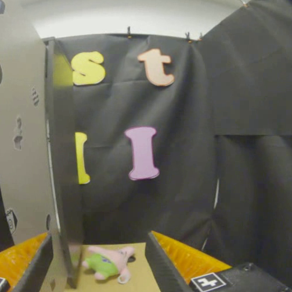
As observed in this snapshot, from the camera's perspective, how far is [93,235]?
995 mm

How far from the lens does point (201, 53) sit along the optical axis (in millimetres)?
1087

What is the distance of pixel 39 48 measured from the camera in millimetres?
362

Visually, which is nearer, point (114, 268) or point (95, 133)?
point (114, 268)

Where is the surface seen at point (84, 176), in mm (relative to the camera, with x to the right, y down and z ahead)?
(-337, 192, 987)

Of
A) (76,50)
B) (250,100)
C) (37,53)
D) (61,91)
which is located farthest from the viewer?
(76,50)

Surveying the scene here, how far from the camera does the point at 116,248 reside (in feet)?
2.685

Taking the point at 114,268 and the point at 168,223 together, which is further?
the point at 168,223

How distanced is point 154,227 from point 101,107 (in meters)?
0.862

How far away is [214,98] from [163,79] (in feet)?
1.060

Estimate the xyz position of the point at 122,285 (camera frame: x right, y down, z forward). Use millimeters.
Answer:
(-48, 600, 532)

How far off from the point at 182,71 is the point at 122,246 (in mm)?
1182

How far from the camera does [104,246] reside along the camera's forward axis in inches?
32.88

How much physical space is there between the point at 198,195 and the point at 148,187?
1.052 feet

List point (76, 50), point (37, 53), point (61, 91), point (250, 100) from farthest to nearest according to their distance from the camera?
point (76, 50) > point (250, 100) > point (61, 91) > point (37, 53)

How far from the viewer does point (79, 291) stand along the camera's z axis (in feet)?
1.520

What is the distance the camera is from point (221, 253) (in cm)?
92.6

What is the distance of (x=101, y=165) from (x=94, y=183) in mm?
120

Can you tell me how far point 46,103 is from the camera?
1.375 ft

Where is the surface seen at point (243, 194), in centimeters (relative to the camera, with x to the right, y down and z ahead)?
(52.2, 26.0, 87.2)

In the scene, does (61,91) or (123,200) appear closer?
(61,91)

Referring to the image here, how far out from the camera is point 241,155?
2.947ft

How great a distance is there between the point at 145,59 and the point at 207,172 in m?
0.841
